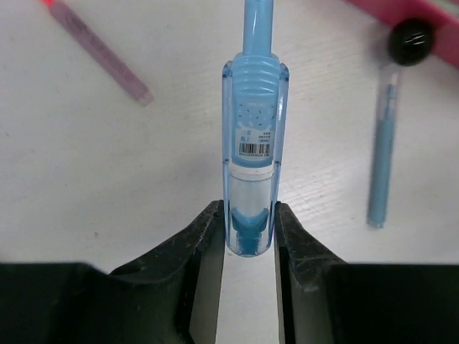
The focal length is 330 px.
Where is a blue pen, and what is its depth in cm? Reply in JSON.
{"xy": [254, 78], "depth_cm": 13.0}
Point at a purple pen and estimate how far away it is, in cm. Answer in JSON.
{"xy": [65, 17], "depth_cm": 20.7}
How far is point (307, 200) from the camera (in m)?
0.24
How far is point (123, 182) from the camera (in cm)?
22.8
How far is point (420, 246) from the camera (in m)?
0.26
